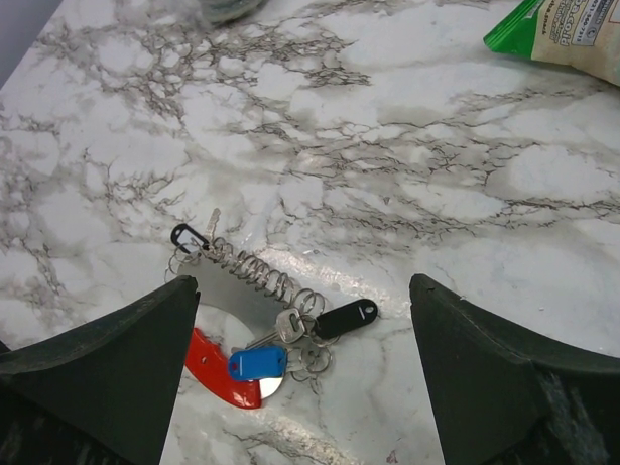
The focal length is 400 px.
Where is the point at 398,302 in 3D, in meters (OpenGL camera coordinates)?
(0.065, -0.051, -0.287)

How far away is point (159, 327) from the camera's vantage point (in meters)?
0.117

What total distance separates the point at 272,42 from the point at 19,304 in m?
0.387

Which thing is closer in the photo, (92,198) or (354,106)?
(354,106)

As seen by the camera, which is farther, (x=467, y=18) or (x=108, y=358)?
(x=467, y=18)

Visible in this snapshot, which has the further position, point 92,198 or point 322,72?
point 92,198

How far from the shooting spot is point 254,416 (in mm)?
294

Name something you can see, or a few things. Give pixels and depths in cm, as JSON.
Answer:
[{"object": "curved red tag", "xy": [216, 376], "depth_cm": 30.9}, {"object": "blue tag", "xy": [257, 363], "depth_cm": 29.4}, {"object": "smaller black-rimmed key", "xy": [184, 237], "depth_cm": 37.2}]

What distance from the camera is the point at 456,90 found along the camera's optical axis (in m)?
0.329

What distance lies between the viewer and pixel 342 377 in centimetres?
28.2

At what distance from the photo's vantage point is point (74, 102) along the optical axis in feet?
1.676

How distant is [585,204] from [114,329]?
294mm

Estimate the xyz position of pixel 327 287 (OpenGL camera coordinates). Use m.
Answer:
(0.013, -0.043, -0.309)

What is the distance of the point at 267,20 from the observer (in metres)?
0.438

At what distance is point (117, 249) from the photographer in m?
0.398

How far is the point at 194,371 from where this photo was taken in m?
0.317

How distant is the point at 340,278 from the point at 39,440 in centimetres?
25.1

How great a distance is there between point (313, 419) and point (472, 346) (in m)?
0.220
